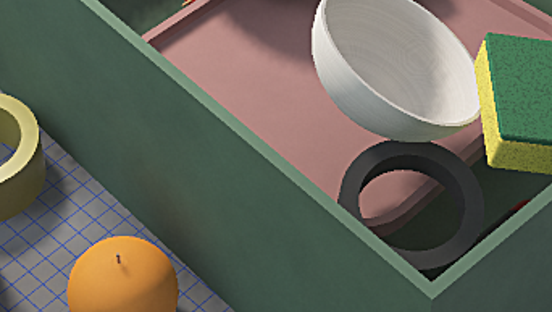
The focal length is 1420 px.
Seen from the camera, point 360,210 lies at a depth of 1045 millimeters.
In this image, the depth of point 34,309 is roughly 1109 millimeters.
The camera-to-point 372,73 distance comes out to 1068 millimeters.
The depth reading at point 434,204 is 1169 millimeters.
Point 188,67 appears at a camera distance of 1144 millimeters.
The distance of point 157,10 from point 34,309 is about 333 millimeters.
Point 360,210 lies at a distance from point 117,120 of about 198 millimeters.
